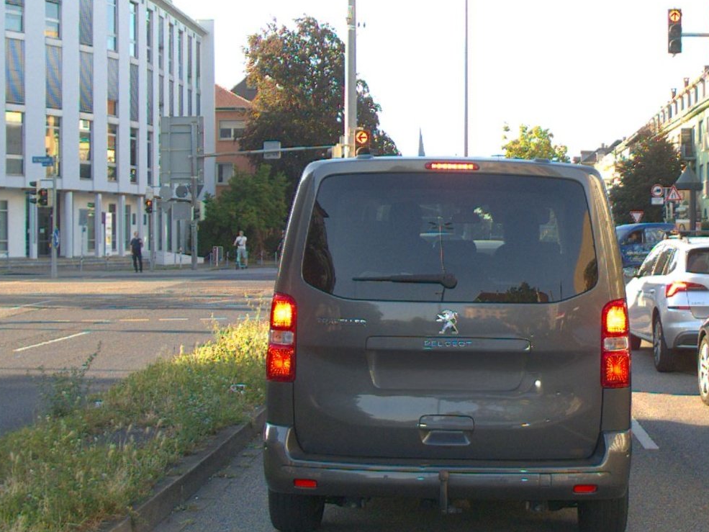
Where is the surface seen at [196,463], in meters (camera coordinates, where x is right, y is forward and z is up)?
(-0.96, 7.41, -1.17)

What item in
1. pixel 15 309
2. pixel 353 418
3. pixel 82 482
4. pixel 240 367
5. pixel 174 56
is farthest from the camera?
pixel 174 56

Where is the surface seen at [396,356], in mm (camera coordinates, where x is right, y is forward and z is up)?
(200, 5540, -409)

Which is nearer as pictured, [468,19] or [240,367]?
[240,367]

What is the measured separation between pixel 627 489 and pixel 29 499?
2.97 meters

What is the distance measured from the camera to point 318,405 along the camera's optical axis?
18.4 feet

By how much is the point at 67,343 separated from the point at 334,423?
42.1ft

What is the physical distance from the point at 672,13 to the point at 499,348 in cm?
1754

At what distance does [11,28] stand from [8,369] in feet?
173

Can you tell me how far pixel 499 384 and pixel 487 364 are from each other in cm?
10

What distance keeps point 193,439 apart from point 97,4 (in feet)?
208

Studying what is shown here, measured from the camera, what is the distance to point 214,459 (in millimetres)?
7653

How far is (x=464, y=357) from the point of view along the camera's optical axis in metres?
5.48

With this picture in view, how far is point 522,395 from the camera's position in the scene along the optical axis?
547 centimetres

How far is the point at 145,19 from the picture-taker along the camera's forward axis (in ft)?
239

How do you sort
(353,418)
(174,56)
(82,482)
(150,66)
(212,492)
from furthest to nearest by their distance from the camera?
(174,56) > (150,66) > (212,492) > (82,482) > (353,418)

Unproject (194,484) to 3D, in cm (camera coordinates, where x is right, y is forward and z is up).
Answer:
(-94, 713, -124)

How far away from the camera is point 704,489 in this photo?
7052 millimetres

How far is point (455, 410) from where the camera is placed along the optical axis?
547 centimetres

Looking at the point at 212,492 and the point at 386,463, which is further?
the point at 212,492

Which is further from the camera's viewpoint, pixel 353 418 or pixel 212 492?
pixel 212 492

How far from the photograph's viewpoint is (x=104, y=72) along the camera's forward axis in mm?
68540

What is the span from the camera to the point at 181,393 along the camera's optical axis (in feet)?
32.8
